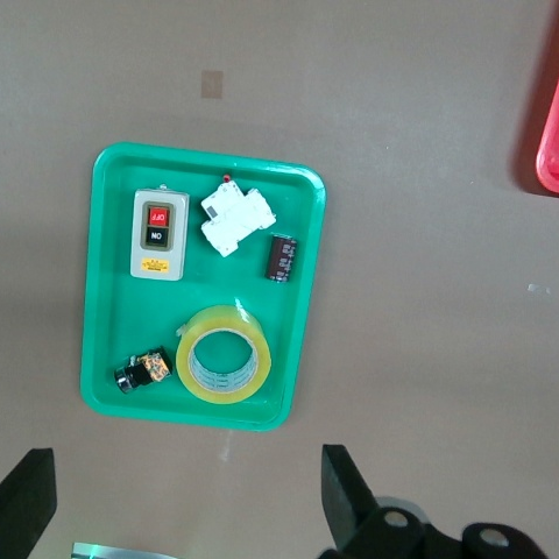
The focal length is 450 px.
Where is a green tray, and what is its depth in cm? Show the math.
Location: (134, 315)
Edge pixels: (181, 422), (213, 153)
Apparent size = sqrt((213 - 181)^2 + (422 - 153)^2) = 271 px
Actual size: about 33.0 cm
Depth = focal length * actual size / apparent size = 450 * 33.0 / 271 = 54.8 cm
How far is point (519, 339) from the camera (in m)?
0.581
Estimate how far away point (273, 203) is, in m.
0.537
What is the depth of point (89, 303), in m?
0.535
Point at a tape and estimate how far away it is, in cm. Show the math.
Location: (232, 387)
Edge pixels: (223, 305), (223, 403)
Apparent size = 403 - 305 = 98 px
Actual size: about 11.7 cm
Depth = focal length * actual size / apparent size = 450 * 11.7 / 98 = 53.7 cm
